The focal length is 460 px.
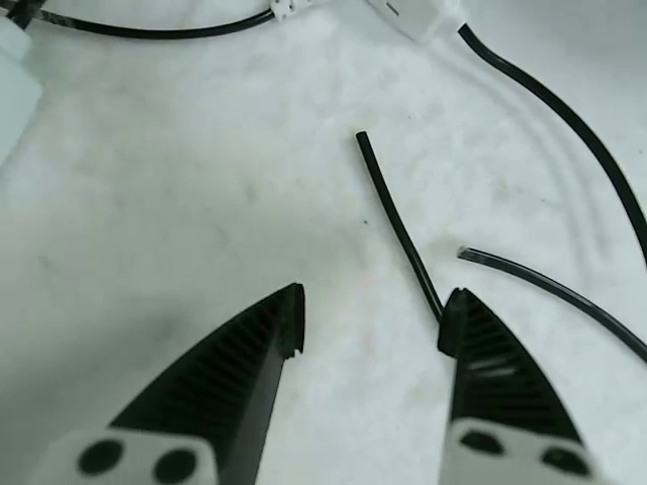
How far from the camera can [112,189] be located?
16.3 centimetres

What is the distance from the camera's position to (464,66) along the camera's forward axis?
0.204m

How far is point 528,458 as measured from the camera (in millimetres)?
73

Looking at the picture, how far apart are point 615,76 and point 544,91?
0.168ft

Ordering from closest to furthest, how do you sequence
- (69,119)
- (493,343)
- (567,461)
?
1. (567,461)
2. (493,343)
3. (69,119)

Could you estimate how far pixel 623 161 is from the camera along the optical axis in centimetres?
20.9

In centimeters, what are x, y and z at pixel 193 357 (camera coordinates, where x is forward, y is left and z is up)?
(10.1, 2.7, -2.6)

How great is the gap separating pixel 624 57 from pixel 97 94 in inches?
9.42

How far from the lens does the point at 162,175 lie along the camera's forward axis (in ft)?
0.549

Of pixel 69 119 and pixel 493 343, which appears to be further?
pixel 69 119

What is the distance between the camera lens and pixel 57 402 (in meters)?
0.145

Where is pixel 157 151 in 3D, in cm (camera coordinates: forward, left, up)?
(16.9, 5.9, 3.1)

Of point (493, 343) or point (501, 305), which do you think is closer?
point (493, 343)

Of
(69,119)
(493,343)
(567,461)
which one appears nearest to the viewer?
(567,461)

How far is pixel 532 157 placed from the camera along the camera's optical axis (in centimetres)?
20.0

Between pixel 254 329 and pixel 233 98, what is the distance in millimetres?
103

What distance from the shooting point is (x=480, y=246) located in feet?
0.609

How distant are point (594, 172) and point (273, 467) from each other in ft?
0.593

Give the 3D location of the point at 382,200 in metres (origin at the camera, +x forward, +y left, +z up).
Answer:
(0.178, -0.025, 0.014)

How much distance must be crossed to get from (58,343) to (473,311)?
0.128 m

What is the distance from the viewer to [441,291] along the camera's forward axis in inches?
7.00

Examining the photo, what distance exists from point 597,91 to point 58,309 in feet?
0.799

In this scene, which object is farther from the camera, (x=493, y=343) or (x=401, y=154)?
(x=401, y=154)
